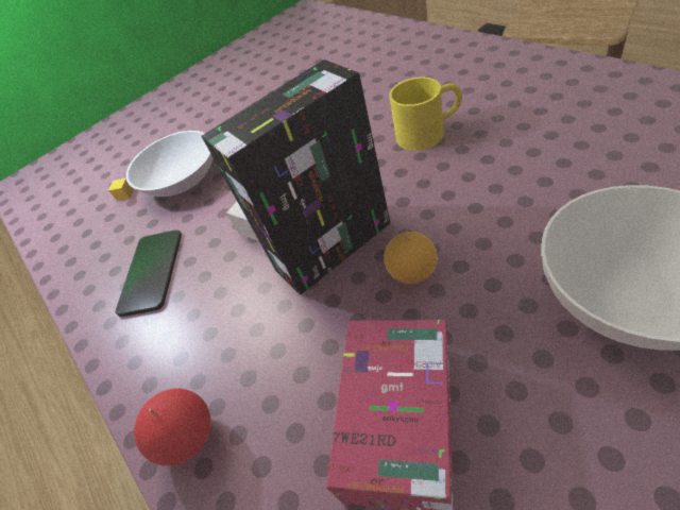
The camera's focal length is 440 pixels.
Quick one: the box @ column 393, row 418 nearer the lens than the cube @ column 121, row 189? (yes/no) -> yes
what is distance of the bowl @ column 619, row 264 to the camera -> Maybe 19.0 inches.
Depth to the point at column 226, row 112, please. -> Around 35.8 inches.
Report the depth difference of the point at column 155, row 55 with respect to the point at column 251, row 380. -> About 21.0 inches further away.
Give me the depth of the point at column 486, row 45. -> Depth: 33.3 inches.
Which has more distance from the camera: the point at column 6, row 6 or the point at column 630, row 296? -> The more distant is the point at column 6, row 6.
